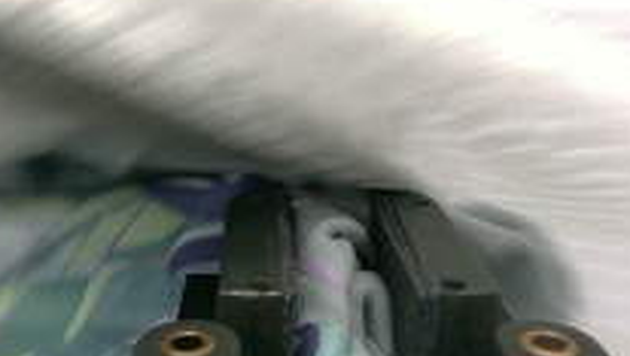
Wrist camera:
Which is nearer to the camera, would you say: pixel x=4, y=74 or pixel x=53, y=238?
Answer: The nearer one is pixel x=4, y=74.
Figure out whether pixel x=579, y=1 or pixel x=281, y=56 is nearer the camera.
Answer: Pixel x=281, y=56 is the nearer one.
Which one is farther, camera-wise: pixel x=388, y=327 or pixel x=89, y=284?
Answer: Pixel x=89, y=284 is farther.
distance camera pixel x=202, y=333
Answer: Estimated at 7.4cm.
